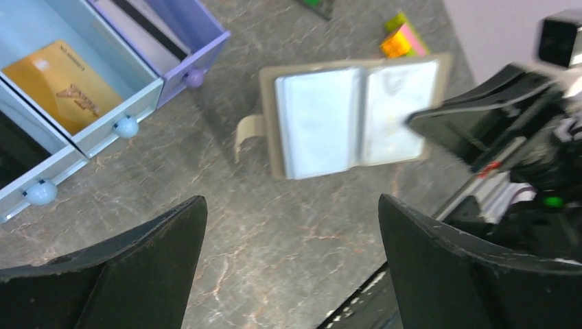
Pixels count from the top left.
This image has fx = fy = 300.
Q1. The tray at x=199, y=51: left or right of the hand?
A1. left

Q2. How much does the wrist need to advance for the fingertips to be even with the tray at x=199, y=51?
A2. approximately 146 millimetres

